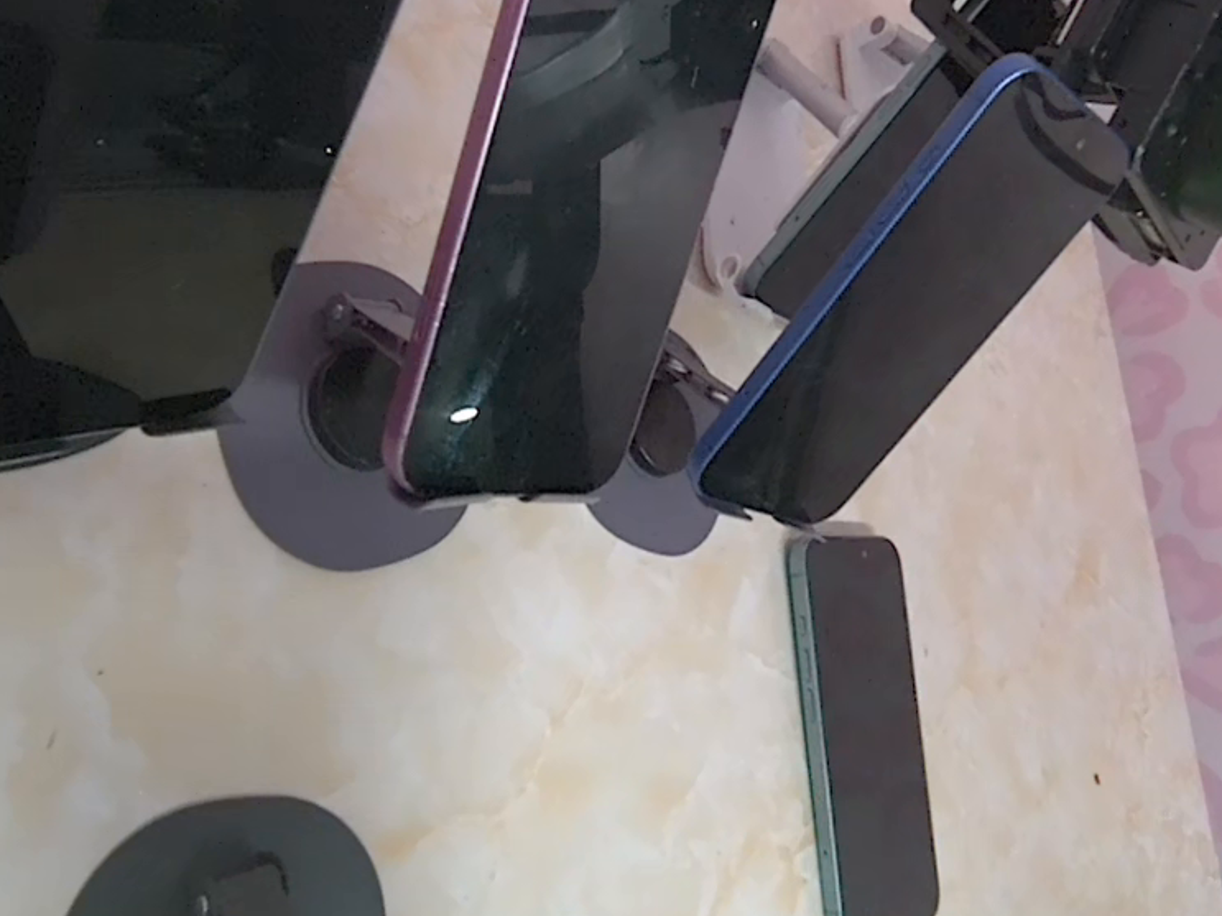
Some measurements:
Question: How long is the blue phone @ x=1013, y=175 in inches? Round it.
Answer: Around 6 inches.

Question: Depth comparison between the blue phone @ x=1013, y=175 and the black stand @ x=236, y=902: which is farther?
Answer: The blue phone.

